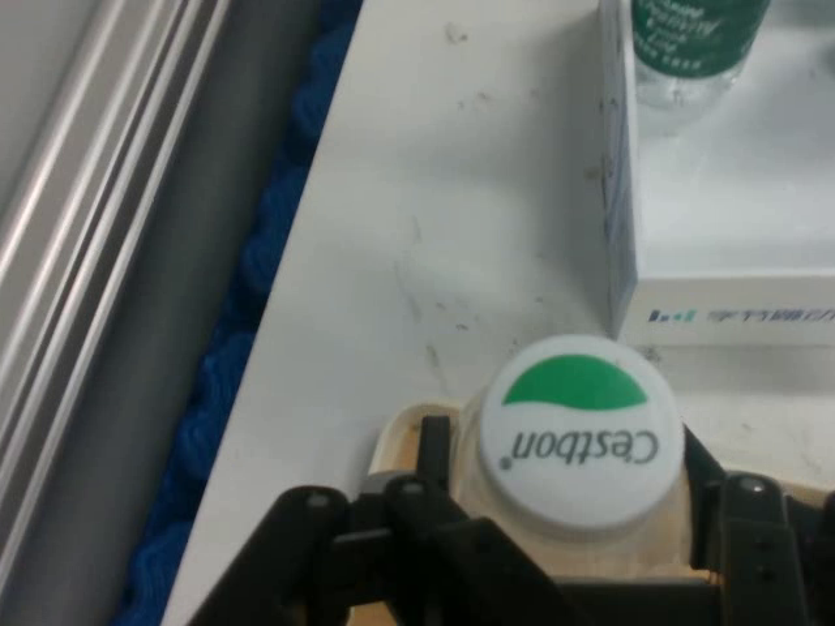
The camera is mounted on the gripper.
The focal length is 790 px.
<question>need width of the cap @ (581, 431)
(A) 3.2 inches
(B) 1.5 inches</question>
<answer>B</answer>
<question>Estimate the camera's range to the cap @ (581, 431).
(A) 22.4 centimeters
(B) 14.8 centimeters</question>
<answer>B</answer>
